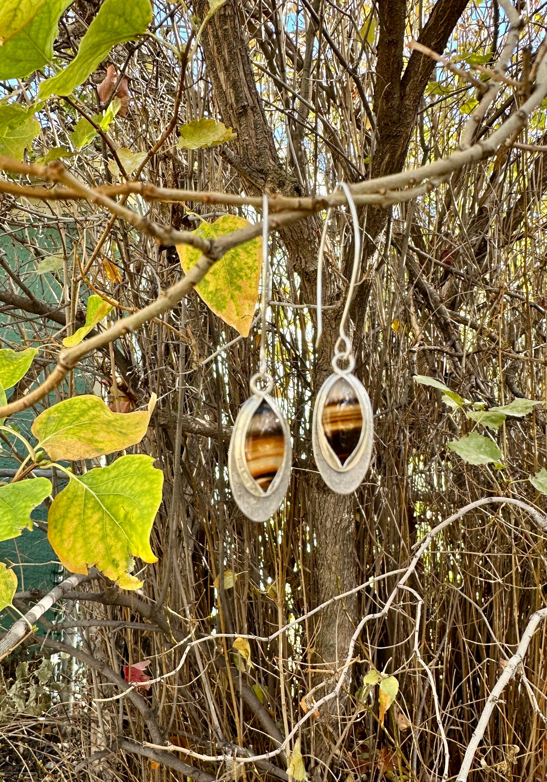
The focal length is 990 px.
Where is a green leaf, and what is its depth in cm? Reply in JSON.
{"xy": [107, 519], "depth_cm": 20.2}
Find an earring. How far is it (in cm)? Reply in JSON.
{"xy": [261, 432], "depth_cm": 16.5}
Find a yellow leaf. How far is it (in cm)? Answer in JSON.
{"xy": [88, 428], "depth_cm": 20.6}
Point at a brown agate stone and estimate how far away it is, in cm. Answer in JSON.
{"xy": [264, 445], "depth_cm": 16.4}
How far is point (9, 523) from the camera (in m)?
0.19
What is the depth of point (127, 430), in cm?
20.9
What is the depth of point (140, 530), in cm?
19.9
